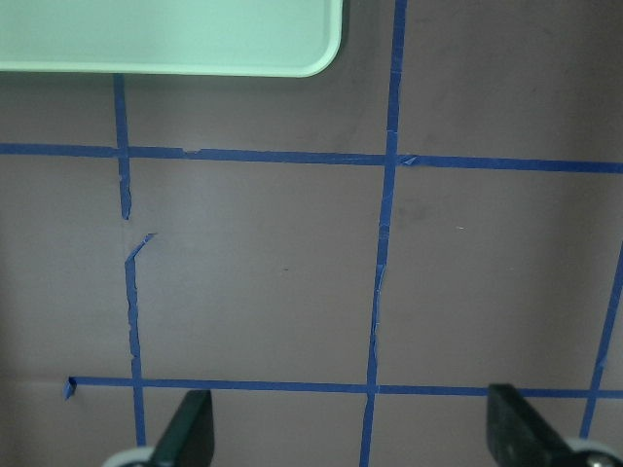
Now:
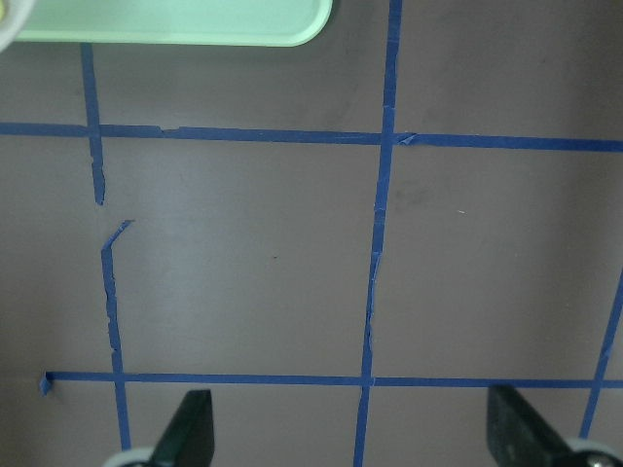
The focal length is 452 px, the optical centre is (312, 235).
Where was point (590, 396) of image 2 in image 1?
[587, 405]
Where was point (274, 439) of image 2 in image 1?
[283, 444]
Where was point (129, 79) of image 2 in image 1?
[156, 105]
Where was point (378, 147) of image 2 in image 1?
[382, 167]
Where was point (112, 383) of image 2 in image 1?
[131, 388]
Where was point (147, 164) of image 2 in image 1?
[170, 183]
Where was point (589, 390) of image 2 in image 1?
[586, 400]
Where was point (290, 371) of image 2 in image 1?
[299, 378]
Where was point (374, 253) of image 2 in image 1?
[378, 266]
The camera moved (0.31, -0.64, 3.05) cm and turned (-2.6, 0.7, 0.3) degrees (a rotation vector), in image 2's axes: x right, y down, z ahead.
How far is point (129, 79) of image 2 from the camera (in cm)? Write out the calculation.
In image 1: (156, 105)
Lens distortion: small
Without the rotation = (156, 105) rotated by (2.6, -0.7, -0.3) degrees = (147, 83)
Parallax in x = 147 - 129 = 18 px
Pixels from centre = 147 - 312 = -165 px
Depth = (focal length * move right - pixels from centre * move ahead) / parallax = (452 * 0.31 - (-165) * 3.05) / 18 = (140.12 - (-503.25)) / 18 = 643.37 / 18 = 35.7 cm
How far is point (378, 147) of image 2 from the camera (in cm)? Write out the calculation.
In image 1: (382, 167)
Lens distortion: small
Without the rotation = (382, 167) rotated by (2.6, -0.7, -0.3) degrees = (376, 146)
Parallax in x = 376 - 378 = -2 px, too small to triangulate
Depth ≈ 38.3 cm
